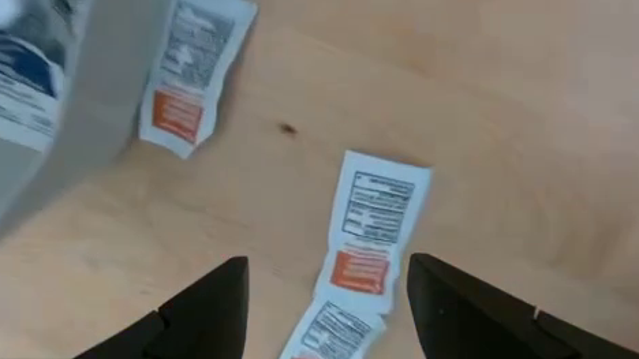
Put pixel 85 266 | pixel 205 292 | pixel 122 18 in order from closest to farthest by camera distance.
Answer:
pixel 205 292
pixel 122 18
pixel 85 266

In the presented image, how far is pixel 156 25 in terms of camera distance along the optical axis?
0.499 ft

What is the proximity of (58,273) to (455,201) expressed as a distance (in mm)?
177

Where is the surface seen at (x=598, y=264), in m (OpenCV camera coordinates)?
(0.099, 0.030, 0.163)

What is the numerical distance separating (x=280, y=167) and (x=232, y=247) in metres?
0.041

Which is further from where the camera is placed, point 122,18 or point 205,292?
point 122,18

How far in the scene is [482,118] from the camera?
0.154m

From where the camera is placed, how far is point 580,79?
14.7cm

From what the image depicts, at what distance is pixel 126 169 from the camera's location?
0.175 meters

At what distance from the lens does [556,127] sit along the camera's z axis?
152 millimetres

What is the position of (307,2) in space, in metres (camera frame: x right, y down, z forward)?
(-0.004, -0.059, 0.149)

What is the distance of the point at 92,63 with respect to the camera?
127 millimetres

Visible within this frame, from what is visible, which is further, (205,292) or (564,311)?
(564,311)

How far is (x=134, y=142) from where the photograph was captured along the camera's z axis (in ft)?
0.560

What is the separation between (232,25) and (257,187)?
5.9cm

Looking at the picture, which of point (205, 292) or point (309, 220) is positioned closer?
point (205, 292)

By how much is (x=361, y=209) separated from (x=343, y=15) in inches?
2.70

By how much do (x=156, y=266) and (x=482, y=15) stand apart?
6.19 inches

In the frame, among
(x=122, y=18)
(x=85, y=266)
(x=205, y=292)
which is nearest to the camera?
(x=205, y=292)

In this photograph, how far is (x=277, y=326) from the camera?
0.617ft

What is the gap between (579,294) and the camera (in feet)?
0.549

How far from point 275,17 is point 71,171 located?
84mm

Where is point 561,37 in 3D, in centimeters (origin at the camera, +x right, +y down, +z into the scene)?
(7.4, -4.4, 14.4)
